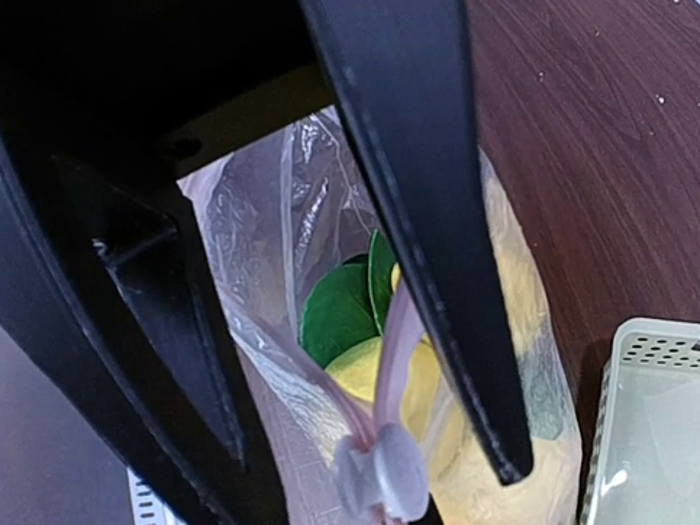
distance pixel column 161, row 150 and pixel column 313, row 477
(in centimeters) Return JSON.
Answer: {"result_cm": 35.9}
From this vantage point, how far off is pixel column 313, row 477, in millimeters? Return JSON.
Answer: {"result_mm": 388}
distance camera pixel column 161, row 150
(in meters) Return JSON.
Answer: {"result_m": 0.093}
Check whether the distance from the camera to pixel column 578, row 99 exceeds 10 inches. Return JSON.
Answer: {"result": true}
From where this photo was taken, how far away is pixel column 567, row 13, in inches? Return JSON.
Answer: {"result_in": 21.0}
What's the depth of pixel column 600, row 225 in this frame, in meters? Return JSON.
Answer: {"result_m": 0.408}
